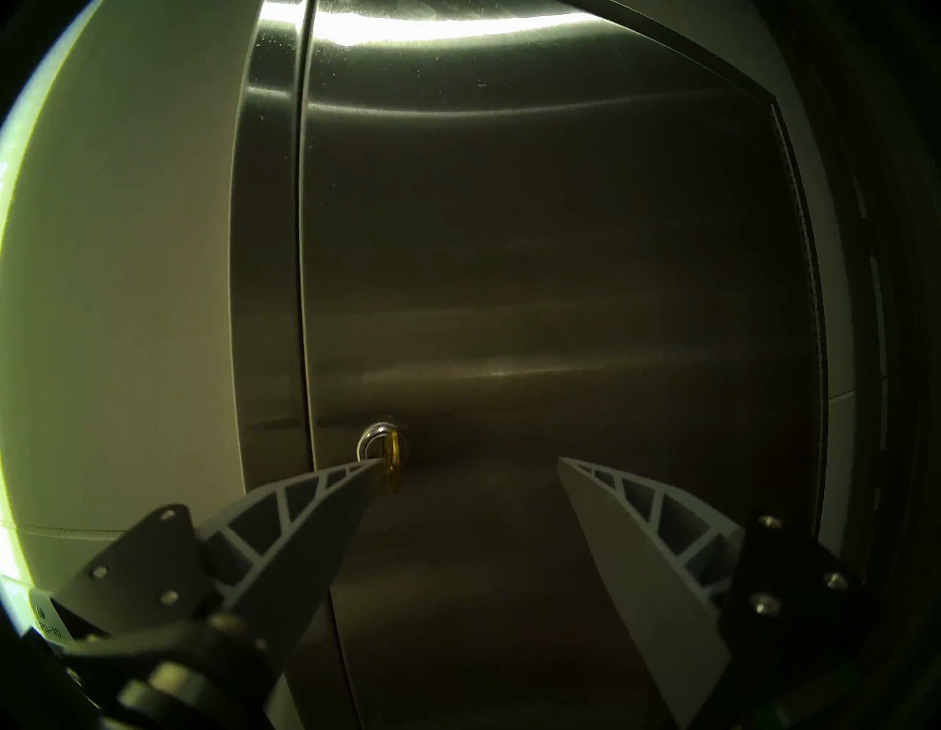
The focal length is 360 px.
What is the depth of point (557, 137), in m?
0.170
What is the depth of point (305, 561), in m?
0.077
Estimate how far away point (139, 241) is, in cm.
11.4
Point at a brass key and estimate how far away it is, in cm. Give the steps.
Position in the image: (392, 460)
Opposite edges: (391, 431), (393, 493)
Apparent size = sqrt((393 - 391)**2 + (493 - 431)**2) = 62 px
Actual size ~ 2.5 cm
Distance from the camera = focal length * actual size / apparent size = 360 * 2.5 / 62 = 14.5 cm
